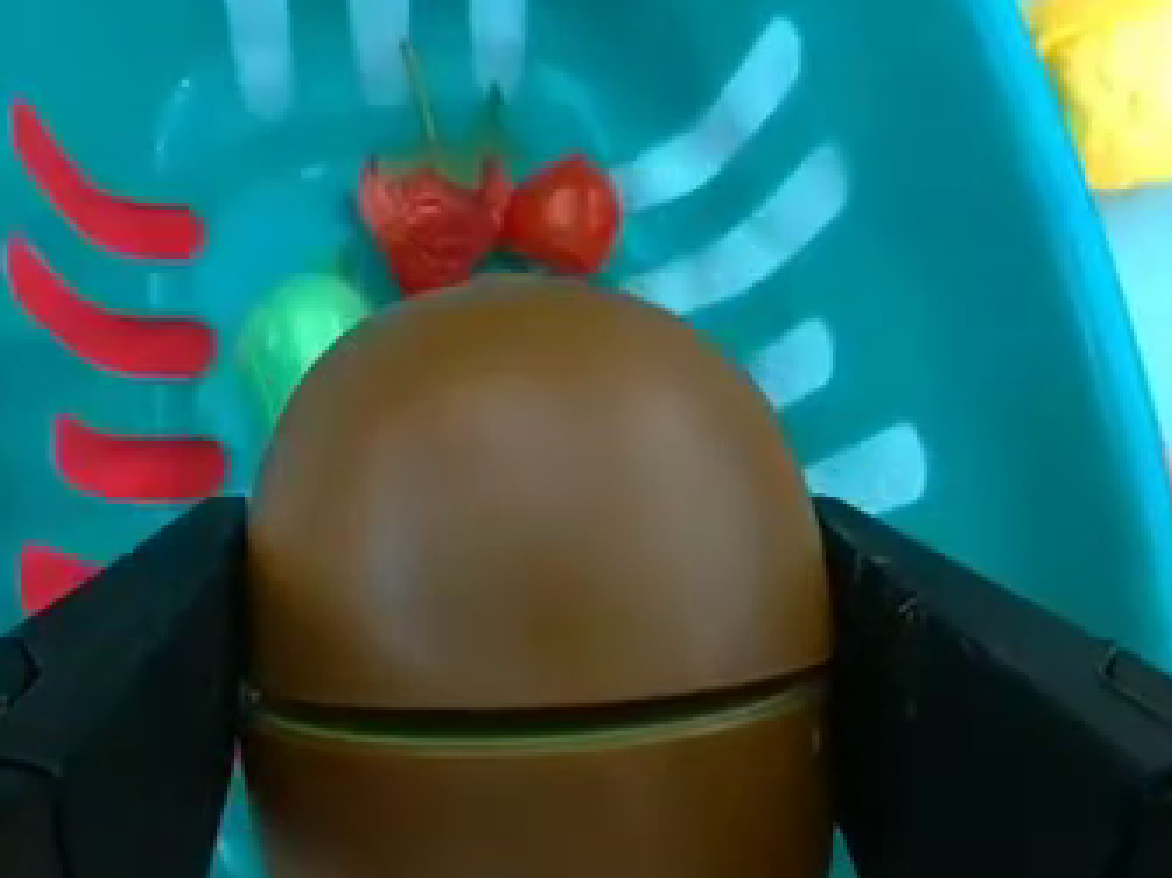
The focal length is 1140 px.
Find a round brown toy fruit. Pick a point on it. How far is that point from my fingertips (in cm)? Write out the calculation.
Where the fingertips would meet: at (528, 553), depth ≈ 11.0 cm
Round brown toy fruit: at (526, 603), depth ≈ 7.8 cm
Ahead = object depth - fingertip depth = 7.8 - 11.0 = -3.2 cm
Right of the fingertips ≈ -0.3 cm
Down from the fingertips ≈ -0.2 cm
Distance = sqrt(ahead^2 + right^2 + down^2) = sqrt((-3.2)^2 + (-0.3)^2 + (-0.2)^2) = 3.2 cm
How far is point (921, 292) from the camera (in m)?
0.185
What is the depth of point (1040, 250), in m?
0.155
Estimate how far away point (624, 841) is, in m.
0.076
